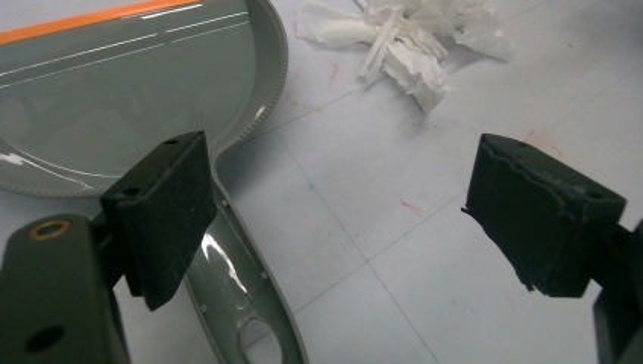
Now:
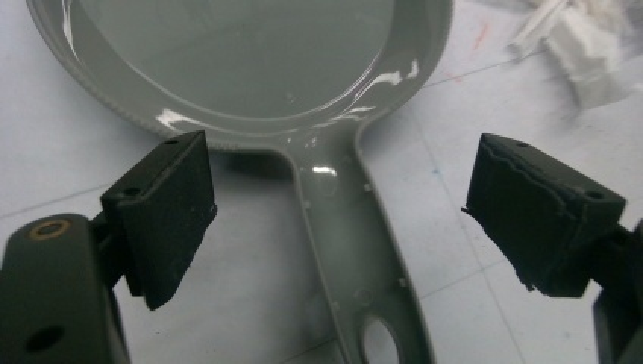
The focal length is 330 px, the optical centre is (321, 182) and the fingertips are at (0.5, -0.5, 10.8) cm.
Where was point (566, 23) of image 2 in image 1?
[391, 52]
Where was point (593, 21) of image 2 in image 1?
[418, 50]
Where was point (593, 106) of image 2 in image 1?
[430, 110]
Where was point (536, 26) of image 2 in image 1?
[372, 59]
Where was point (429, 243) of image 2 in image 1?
[315, 248]
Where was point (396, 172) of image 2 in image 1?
[276, 193]
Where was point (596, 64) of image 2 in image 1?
[418, 78]
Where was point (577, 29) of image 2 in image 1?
[399, 55]
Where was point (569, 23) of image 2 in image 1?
[393, 52]
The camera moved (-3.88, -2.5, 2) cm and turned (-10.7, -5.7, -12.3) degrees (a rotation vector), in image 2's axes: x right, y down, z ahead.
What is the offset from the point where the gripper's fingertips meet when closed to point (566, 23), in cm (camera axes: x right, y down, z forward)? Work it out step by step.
Same point in image 1: (391, 52)
Lens distortion: small
Without the rotation = (391, 52) rotated by (10.7, 5.7, 12.3) degrees = (472, -6)
Shift in x = 472 − 566 = -94 px
Pixels from centre = 472 − 321 = 151 px
Depth = (focal length × move right − pixels from centre × move ahead) ÷ shift = (330 × (-3.88) − 151 × 2) ÷ (-94) = (-1280.4 − 302) ÷ (-94) = -1582.4 ÷ (-94) = 16.8 cm
Right of the camera ≈ 12.6 cm
Down from the camera ≈ -8.2 cm
Offset = (right, down, depth) − fingertips = (12.6, -8.2, 16.8) − (0.5, -0.5, 10.8) = (12.1, -7.7, 6.0) cm
Would the fingertips close on that exact spot? no
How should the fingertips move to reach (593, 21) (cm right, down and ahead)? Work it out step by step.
Same point in image 1: (418, 50)
Lens distortion: small
Without the rotation = (418, 50) rotated by (10.7, 5.7, 12.3) degrees = (503, -3)
Shift in x = 503 − 593 = -90 px
Pixels from centre = 503 − 321 = 182 px
Depth = (focal length × move right − pixels from centre × move ahead) ÷ shift = (330 × (-3.88) − 182 × 2) ÷ (-90) = (-1280.4 − 364) ÷ (-90) = -1644.4 ÷ (-90) = 18.3 cm
Right of the camera = (x − centre x) × depth ÷ focal length = (593 − 321) × 18.3 ÷ 330 = 15.1 cm
Down from the camera = (y − centre y) × depth ÷ focal length = (21 − 182) × 18.3 ÷ 330 = -8.9 cm
Offset = (right, down, depth) − fingertips = (15.1, -8.9, 18.3) − (0.5, -0.5, 10.8) = (14.6, -8.4, 7.5) cm
Would the fingertips close on that exact spot? no
